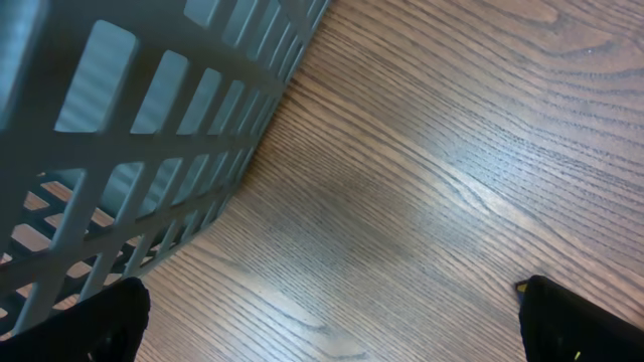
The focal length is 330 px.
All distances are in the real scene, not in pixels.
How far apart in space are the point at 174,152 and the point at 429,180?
18.0 centimetres

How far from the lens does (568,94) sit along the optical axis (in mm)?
220

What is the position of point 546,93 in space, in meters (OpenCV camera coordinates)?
(0.154, -0.062, 0.222)

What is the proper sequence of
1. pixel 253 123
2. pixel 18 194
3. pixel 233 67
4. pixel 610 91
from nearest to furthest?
pixel 18 194, pixel 233 67, pixel 253 123, pixel 610 91

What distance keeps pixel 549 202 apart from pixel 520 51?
10.7 centimetres

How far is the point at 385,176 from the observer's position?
24.7cm

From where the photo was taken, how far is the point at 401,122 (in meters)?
0.241

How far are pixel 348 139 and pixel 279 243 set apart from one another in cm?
10.2

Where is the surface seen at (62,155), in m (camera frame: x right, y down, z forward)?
(-0.061, -0.006, 0.076)

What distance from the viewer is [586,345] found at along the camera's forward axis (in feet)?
0.229

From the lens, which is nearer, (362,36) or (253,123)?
(253,123)

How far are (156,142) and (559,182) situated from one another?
0.250 meters

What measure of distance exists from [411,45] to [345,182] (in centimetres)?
11.1

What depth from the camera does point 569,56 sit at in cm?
21.8

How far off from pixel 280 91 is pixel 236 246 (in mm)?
138

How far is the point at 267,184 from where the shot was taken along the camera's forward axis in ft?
0.869

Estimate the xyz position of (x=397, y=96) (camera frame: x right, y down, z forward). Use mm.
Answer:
(55, -64, 240)

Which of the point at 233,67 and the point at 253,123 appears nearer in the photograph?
the point at 233,67

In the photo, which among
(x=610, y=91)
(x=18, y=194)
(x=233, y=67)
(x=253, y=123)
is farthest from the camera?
(x=610, y=91)

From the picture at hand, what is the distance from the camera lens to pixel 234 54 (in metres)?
0.122

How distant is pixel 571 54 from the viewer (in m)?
0.217

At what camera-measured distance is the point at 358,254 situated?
256 millimetres

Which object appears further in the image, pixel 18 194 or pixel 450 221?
pixel 450 221
